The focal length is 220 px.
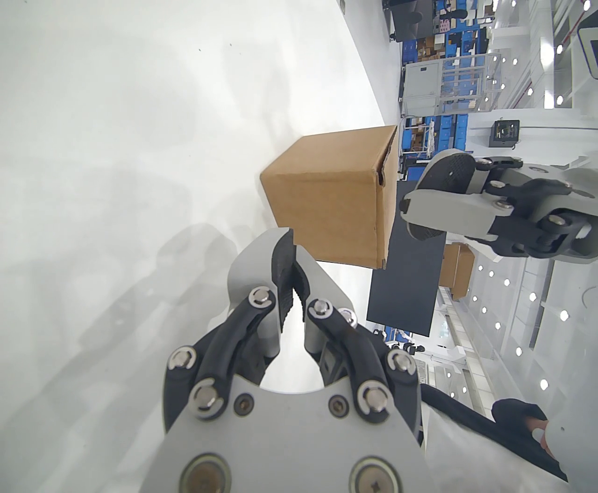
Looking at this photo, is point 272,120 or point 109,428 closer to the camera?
point 109,428

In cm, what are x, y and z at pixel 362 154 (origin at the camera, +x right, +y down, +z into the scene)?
(4.5, -6.0, 14.1)

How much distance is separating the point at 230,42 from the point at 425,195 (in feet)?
0.478

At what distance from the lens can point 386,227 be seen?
0.529 ft

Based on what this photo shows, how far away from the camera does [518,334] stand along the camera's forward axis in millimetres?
5105

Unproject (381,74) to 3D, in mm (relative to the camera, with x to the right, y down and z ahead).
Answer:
(1343, -2628, 3207)

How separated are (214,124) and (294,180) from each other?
0.057 m

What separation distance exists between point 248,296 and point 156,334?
2.41 inches

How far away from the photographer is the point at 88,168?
0.077 metres

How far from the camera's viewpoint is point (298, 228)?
0.564 ft

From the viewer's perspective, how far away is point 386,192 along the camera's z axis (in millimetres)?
144

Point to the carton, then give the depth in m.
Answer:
(334, 210), 0.151 m

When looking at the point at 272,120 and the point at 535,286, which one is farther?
the point at 535,286

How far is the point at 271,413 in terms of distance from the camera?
0.187ft

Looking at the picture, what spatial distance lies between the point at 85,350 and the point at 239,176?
0.386 feet

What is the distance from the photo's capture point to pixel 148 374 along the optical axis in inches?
4.10

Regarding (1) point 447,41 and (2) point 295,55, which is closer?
(2) point 295,55

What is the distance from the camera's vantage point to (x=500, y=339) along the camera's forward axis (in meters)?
5.488
